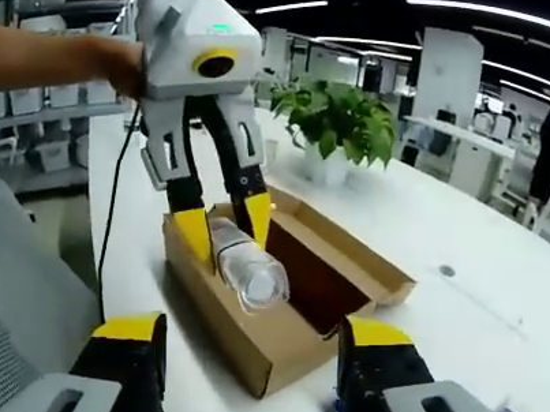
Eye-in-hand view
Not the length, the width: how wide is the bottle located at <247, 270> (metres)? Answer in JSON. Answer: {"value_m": 0.029}
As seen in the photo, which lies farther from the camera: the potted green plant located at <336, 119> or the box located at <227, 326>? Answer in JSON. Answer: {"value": "potted green plant"}
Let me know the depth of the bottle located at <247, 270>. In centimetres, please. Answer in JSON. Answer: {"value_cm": 14.7}
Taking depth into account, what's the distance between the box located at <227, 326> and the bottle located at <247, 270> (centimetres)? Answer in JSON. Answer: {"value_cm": 17.3}
